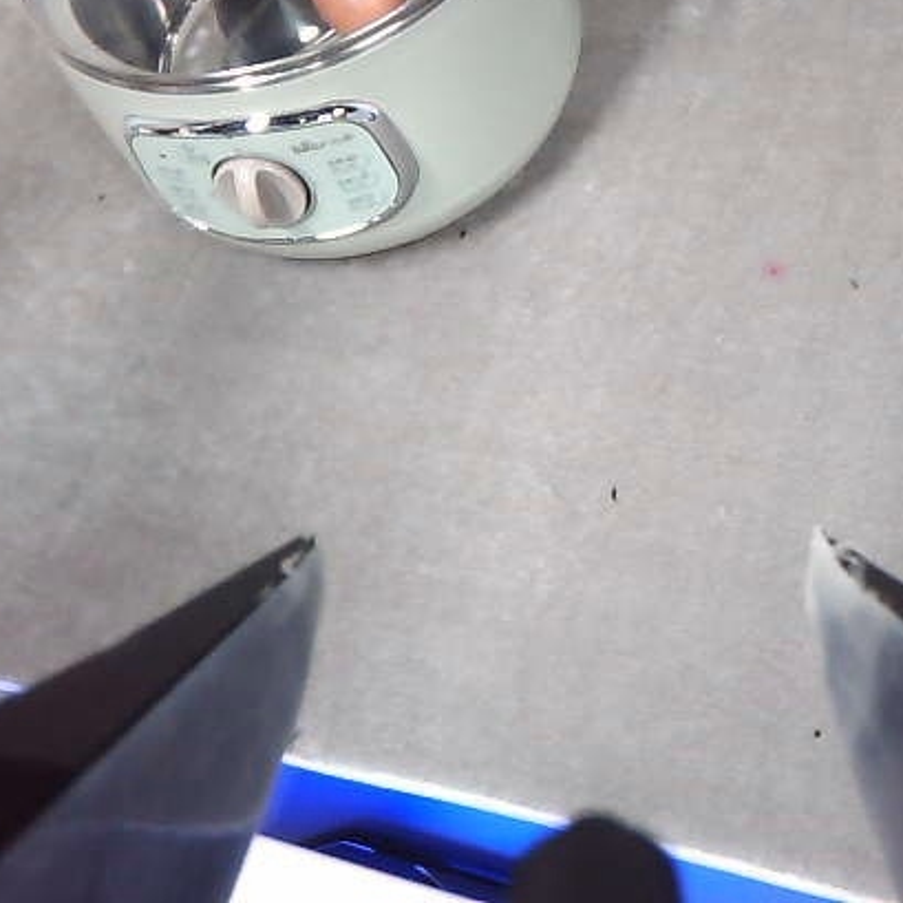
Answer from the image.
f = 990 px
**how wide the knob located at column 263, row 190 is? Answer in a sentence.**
For the knob located at column 263, row 190, the width is 3.8 cm.

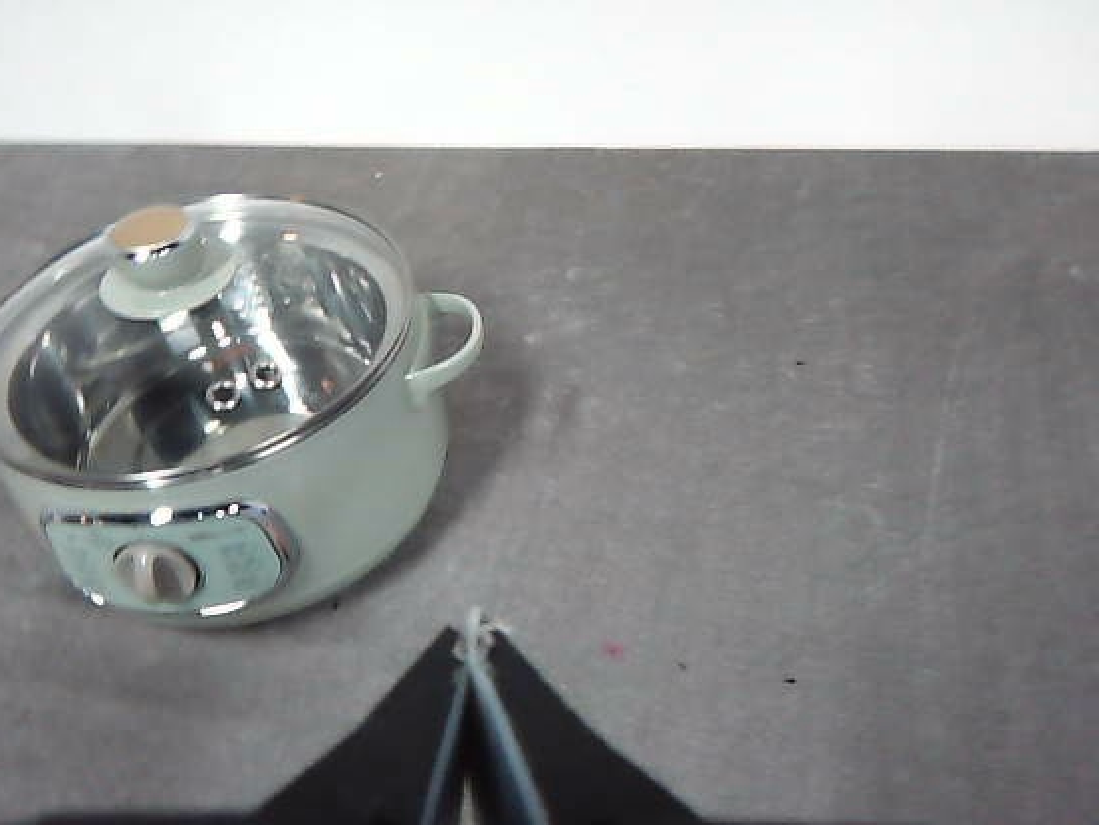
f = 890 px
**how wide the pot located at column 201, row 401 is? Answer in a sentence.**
For the pot located at column 201, row 401, the width is 22.3 cm.

